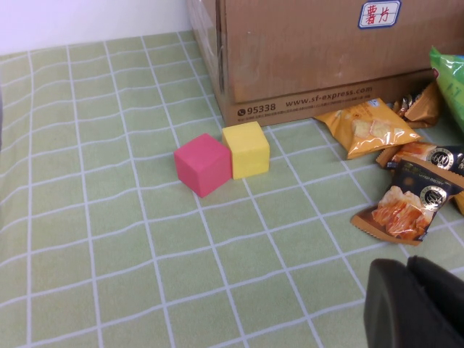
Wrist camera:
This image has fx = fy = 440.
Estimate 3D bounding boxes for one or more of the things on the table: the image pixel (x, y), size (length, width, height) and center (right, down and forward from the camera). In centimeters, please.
1. pink cube: [203, 164], [4.1, 3.7, 3.9], [-2.7, -0.5, 40.8] cm
2. yellow cube: [249, 146], [3.8, 3.5, 3.8], [1.3, -2.0, 42.2] cm

